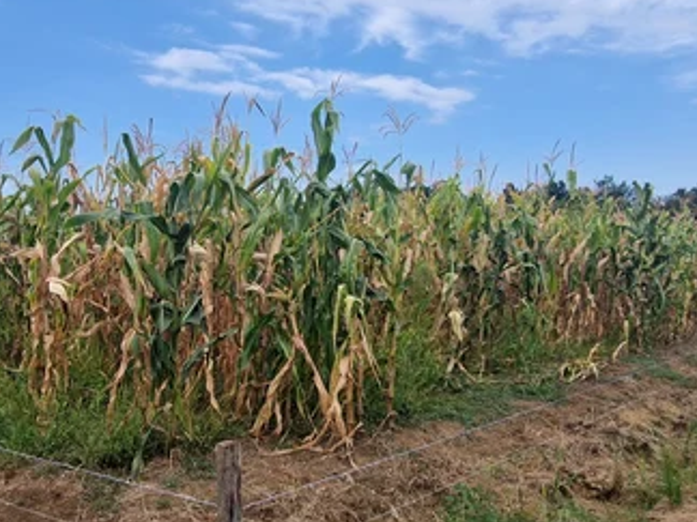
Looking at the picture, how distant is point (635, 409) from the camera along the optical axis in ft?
17.4

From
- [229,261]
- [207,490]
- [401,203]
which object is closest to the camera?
[207,490]

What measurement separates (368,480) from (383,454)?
39 cm

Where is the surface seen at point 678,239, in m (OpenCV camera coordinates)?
(3.96, -0.25, 9.23)

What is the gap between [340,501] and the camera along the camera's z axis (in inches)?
127

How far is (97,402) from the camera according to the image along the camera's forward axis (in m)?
3.86

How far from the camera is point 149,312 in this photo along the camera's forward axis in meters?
3.82

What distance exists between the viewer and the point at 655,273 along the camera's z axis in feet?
26.2

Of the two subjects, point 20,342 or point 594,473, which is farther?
point 20,342

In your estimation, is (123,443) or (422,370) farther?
(422,370)

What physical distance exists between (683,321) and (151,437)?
24.2ft

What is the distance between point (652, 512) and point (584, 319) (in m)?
4.14

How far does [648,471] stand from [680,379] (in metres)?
2.94

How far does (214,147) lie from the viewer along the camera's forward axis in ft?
13.2

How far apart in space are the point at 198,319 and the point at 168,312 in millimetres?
180

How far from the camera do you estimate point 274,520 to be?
9.88 feet

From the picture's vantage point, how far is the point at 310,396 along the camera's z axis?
419 cm

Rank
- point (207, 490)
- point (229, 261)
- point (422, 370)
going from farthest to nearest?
point (422, 370), point (229, 261), point (207, 490)

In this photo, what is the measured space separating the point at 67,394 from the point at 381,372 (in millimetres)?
1821

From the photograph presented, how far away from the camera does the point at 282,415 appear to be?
4.29 meters

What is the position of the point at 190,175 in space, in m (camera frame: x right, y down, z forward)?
(-0.81, -0.44, 3.76)

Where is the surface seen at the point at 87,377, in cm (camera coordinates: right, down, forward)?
(-148, 66, 409)

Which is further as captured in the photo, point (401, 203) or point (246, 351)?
point (401, 203)
